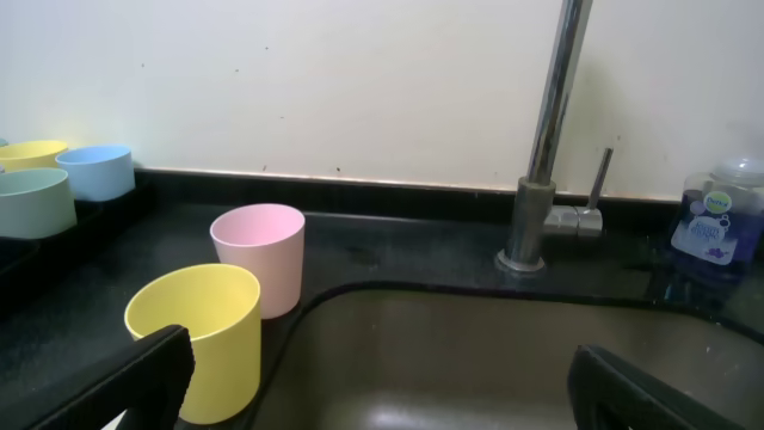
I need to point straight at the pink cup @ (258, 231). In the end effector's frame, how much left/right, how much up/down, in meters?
0.118 meters left, 0.108 meters down

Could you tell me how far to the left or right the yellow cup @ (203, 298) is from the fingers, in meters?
0.130 meters left

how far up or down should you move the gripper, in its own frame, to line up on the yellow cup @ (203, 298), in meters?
0.109 meters down

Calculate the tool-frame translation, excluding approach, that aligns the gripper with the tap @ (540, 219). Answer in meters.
0.161 meters right, 0.120 meters down

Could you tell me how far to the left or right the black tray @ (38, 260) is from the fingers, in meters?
0.323 meters left

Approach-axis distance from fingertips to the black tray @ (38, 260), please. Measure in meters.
0.220 meters

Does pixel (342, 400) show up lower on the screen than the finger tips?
yes

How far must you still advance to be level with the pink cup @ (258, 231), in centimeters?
23.8 centimeters

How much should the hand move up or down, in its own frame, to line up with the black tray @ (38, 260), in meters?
0.133 meters down

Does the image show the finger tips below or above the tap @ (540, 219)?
below

